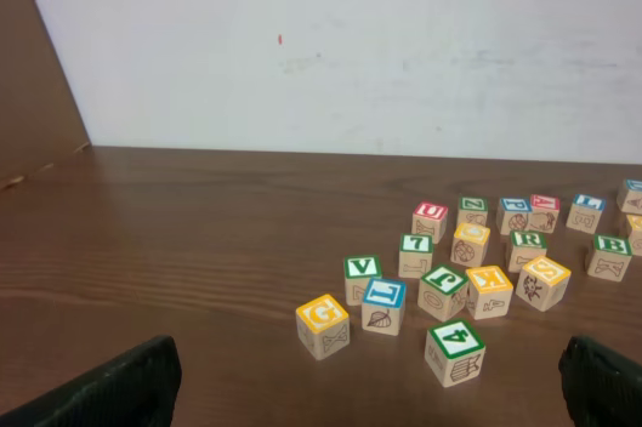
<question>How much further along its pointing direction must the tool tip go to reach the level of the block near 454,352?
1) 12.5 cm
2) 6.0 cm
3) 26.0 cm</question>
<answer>1) 12.5 cm</answer>
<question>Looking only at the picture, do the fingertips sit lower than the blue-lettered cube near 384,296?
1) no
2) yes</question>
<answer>2) yes</answer>
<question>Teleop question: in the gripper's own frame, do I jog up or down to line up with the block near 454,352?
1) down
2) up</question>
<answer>1) down</answer>
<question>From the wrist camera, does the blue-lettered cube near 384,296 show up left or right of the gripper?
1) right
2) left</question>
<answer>1) right</answer>
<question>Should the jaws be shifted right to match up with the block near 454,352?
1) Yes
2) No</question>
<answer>1) Yes</answer>
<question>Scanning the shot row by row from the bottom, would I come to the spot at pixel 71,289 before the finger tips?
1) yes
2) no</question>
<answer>2) no</answer>
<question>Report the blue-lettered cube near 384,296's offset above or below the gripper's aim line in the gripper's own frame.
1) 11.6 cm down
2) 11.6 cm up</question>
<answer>1) 11.6 cm down</answer>
